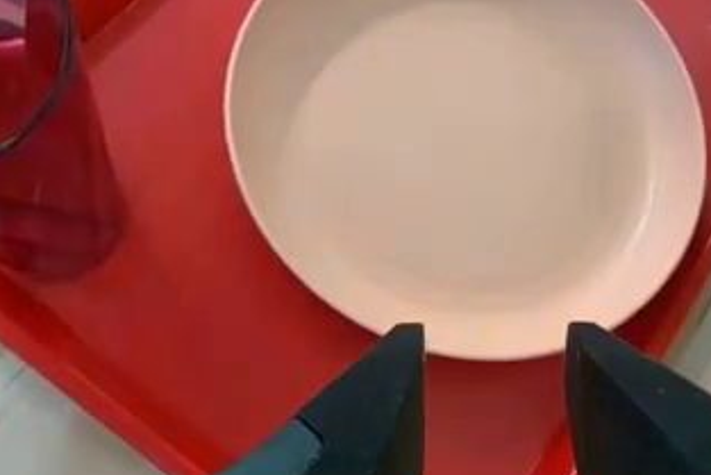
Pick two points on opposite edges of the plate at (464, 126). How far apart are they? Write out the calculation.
True size ≈ 25.0 cm
Edges: (235, 52), (698, 213)
Apparent size = √((698 − 235)² + (213 − 52)²) = 490 px
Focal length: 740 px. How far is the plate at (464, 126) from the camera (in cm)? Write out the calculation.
Distance = focal length × true size ÷ apparent size = 740 × 25.0 ÷ 490 = 37.8 cm
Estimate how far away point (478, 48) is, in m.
0.422
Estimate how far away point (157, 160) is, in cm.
37.1
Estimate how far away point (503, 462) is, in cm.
35.9
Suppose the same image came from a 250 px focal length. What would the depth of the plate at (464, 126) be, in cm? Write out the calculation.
Distance = focal length × true size ÷ apparent size = 250 × 25.0 ÷ 490 = 12.8 cm
